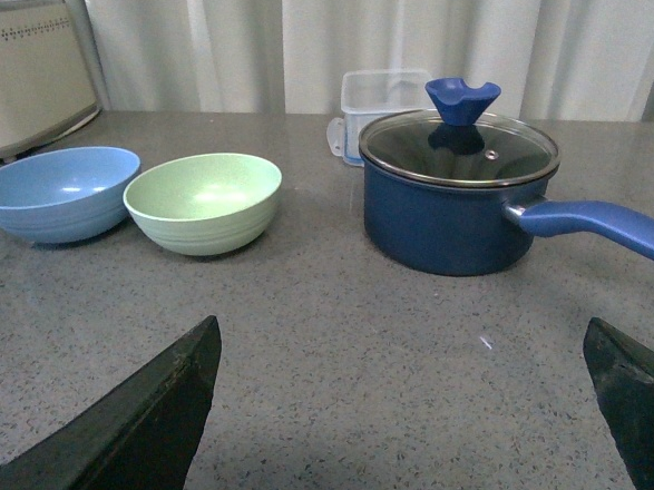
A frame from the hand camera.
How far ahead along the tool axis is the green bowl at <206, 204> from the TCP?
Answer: roughly 31.7 cm
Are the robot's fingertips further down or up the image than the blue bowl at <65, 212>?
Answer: down
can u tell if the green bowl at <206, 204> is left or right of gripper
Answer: left
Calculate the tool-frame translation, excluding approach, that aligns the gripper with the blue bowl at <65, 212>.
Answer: left by 25.0 cm; down by 10.0 cm
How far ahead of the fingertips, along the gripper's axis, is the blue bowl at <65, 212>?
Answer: roughly 24.5 cm
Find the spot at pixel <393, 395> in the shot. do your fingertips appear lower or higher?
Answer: higher
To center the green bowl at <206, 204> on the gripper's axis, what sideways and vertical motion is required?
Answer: left by 15.8 cm; down by 12.9 cm
